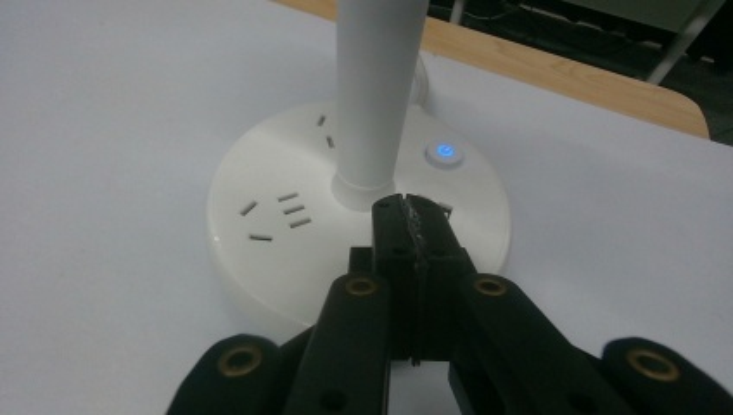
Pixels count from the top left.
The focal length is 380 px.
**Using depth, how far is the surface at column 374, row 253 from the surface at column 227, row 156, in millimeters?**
93 mm.

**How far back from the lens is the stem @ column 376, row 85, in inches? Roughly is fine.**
4 in.

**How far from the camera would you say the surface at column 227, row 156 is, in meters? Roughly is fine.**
0.15 m.

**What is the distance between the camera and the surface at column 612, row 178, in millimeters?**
207 mm.

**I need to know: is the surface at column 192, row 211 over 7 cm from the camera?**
Yes.

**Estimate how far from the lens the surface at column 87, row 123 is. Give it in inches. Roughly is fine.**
8 in.

